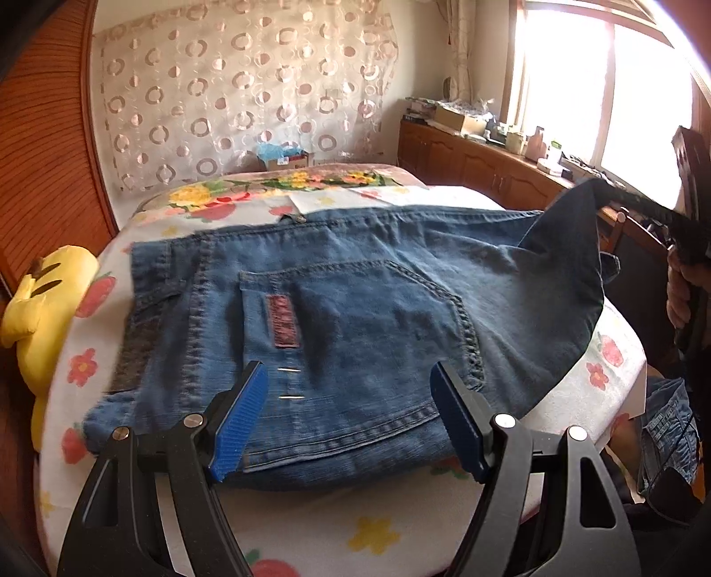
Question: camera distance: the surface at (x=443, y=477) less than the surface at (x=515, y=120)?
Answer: yes

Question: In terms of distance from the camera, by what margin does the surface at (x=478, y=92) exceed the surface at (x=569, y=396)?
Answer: The gap is 1.30 m.

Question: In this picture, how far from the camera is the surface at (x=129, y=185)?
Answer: I'd say 1.45 m.

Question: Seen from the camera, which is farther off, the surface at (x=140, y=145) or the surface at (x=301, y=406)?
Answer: That's the surface at (x=140, y=145).

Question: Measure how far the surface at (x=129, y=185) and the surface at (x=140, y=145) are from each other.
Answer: Approximately 0.32 m.

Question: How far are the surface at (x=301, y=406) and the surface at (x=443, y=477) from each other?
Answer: roughly 0.09 m

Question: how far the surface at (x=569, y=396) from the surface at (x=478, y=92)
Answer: The distance is about 2.25 m.

